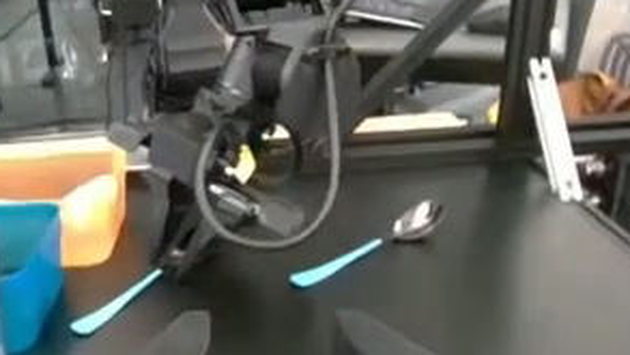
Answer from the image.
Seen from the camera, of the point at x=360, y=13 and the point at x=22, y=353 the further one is the point at x=360, y=13.
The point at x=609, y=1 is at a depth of 142 cm.
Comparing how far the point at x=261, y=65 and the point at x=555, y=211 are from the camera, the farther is the point at x=555, y=211.
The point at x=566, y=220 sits 66 cm from the camera.
